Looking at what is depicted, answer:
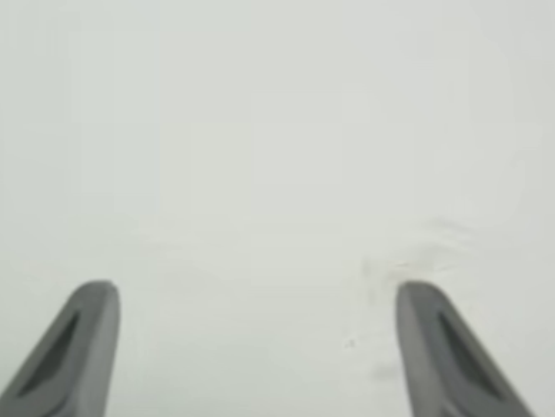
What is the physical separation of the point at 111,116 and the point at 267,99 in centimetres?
11.4

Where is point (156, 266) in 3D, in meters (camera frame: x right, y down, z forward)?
(-0.098, 0.046, 0.552)

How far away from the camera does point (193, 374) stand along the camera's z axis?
59.1 centimetres

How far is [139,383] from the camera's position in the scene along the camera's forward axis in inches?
23.03

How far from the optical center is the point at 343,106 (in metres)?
0.528

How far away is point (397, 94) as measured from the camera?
0.530 meters

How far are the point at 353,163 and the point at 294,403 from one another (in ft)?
0.738

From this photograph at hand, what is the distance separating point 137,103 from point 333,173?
0.156m

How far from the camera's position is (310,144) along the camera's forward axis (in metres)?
0.535

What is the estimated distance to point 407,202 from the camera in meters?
0.561

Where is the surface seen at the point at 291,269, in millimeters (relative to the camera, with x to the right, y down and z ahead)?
(11, 50, 569)

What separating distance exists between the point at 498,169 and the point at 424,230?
2.93 inches

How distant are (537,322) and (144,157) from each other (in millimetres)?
367

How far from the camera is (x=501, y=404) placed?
0.269 ft

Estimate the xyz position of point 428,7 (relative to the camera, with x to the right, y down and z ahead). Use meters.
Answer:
(0.106, -0.141, 0.511)

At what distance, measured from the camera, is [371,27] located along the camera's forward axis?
1.676 ft

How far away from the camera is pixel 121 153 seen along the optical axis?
51.8 cm
